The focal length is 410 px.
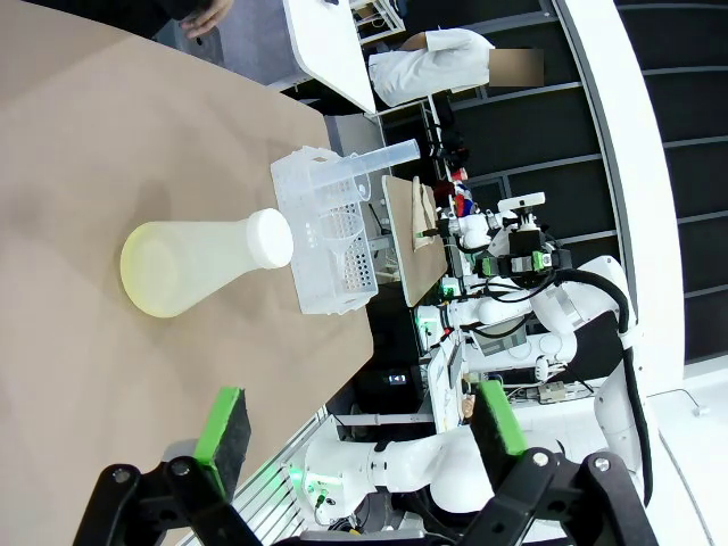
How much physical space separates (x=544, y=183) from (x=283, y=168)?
4.356m

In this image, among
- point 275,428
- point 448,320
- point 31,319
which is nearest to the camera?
point 31,319

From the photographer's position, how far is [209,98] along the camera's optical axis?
0.541 m

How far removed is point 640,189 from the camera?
3.701 metres

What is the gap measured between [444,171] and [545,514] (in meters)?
4.132

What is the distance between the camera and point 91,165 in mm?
344

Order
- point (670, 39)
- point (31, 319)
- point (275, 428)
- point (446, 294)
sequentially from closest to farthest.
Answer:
1. point (31, 319)
2. point (275, 428)
3. point (446, 294)
4. point (670, 39)

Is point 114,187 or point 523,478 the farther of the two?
point 114,187

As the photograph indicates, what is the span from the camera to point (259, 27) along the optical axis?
233.3 centimetres

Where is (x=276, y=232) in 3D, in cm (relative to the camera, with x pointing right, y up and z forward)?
(-7.4, 4.2, 35.1)

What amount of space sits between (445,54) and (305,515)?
7.468 ft

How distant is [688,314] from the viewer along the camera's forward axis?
3698 millimetres

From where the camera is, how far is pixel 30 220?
0.898 ft

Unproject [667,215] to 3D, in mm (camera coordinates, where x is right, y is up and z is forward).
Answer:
(3354, 716, 3622)

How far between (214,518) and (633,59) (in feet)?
17.080

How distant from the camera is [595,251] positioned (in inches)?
165.06

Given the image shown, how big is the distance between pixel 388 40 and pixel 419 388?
4127mm

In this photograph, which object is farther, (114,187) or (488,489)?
(488,489)

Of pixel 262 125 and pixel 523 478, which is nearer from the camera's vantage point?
pixel 523 478

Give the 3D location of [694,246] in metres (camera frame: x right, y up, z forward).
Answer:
(3.747, 0.387, 3.561)

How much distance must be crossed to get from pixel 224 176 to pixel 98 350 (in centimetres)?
31.8

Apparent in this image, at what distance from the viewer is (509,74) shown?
2103 mm

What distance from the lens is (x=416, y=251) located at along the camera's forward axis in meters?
2.061
